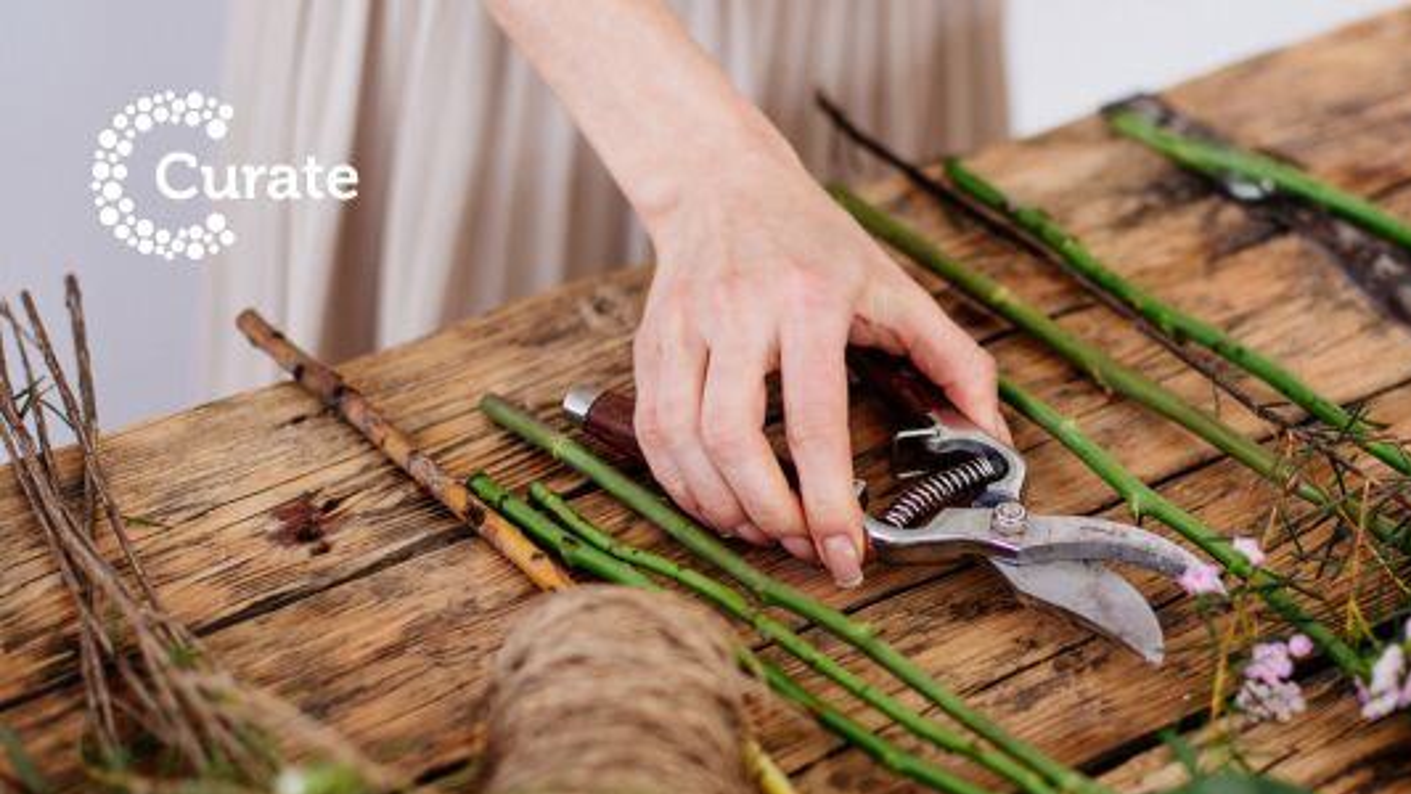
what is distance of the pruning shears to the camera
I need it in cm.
75.7 centimetres
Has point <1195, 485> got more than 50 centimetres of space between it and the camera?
Yes
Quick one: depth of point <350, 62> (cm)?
93.8 centimetres
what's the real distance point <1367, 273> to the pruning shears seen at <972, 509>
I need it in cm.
19.9 centimetres
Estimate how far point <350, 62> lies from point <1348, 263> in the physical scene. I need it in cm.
36.7 centimetres
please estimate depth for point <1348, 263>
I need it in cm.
88.3 centimetres
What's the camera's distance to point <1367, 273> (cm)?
87.9 centimetres
